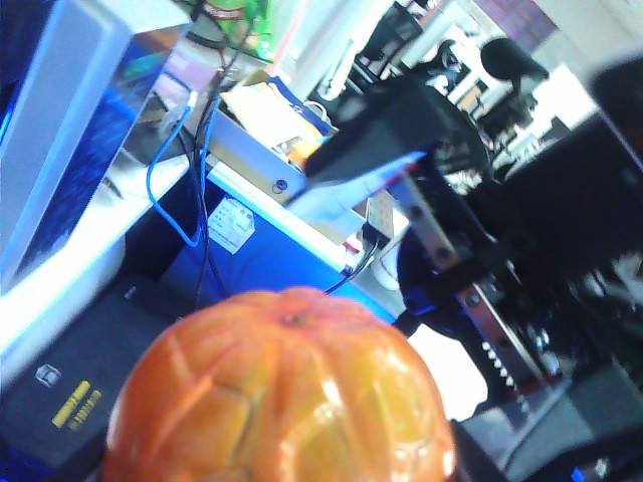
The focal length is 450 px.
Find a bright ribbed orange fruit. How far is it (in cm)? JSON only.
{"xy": [280, 398], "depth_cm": 7.5}
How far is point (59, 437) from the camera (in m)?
0.560
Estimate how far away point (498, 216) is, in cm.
18.3
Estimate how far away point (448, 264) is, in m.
0.184
